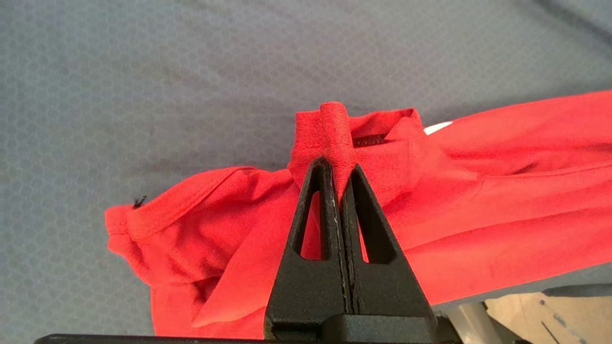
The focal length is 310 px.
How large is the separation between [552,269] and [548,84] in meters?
0.168

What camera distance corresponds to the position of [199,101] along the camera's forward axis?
0.226m

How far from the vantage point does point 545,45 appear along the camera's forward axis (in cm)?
29.4

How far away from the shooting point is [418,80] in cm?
26.6

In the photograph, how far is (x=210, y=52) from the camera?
233 millimetres

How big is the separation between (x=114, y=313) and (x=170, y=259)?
2.72 inches

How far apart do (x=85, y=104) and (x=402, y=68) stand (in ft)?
0.788

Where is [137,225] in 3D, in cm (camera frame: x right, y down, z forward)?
(-9.2, 2.7, 17.4)

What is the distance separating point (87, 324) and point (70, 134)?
12.4 cm

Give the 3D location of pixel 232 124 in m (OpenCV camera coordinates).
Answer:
(-0.053, -0.038, 0.228)

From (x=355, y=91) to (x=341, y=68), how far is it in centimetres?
2.1

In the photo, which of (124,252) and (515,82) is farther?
(515,82)

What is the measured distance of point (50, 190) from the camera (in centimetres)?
20.0

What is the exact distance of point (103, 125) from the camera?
211 mm

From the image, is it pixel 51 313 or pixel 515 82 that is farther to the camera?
pixel 515 82

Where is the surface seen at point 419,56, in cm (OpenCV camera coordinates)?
(9.8, -10.4, 26.9)

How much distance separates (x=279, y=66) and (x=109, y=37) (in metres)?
0.121

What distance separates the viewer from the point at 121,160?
21.0 centimetres

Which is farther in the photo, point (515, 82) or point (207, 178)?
point (515, 82)

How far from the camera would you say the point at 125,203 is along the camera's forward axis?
20.6 centimetres

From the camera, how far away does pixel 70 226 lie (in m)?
0.199
